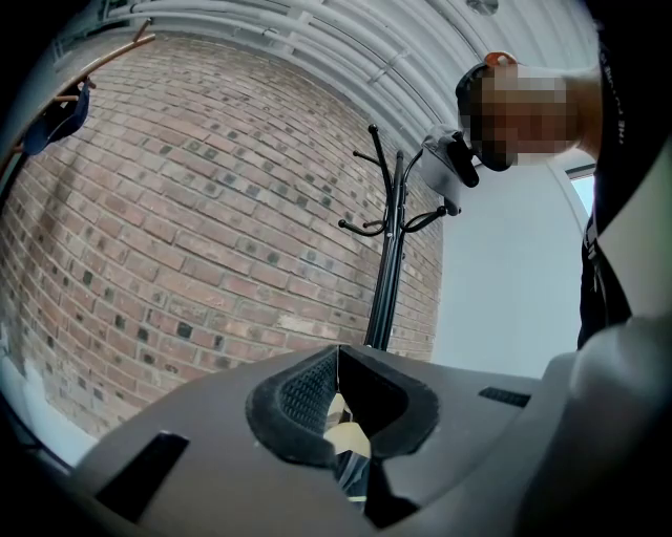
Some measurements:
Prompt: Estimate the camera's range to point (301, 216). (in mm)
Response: 555 mm

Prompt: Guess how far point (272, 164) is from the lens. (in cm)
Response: 51.0 cm

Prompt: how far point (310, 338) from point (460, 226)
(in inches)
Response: 56.7 in

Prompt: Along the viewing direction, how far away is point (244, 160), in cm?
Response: 45.2 cm

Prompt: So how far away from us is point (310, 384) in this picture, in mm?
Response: 69 mm

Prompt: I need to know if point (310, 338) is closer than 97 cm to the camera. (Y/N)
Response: Y

